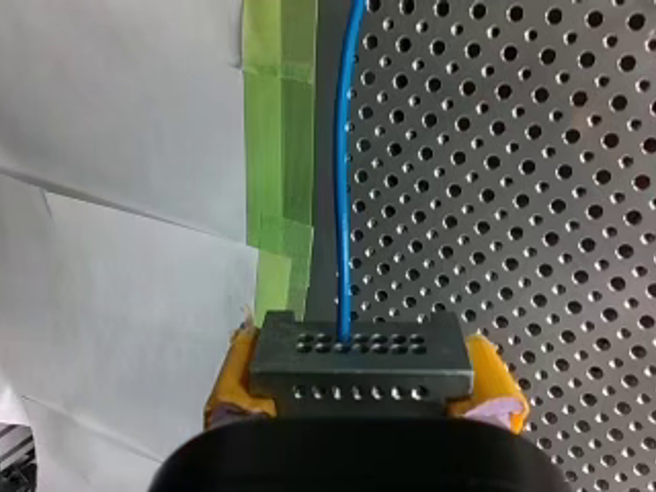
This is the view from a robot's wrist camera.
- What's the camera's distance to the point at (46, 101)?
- 48.9 centimetres
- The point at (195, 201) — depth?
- 45.5 centimetres
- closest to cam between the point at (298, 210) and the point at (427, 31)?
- The point at (427, 31)
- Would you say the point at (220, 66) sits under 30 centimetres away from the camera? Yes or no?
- No
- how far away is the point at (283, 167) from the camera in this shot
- 41.5 centimetres
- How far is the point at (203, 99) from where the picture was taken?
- 42.5 centimetres
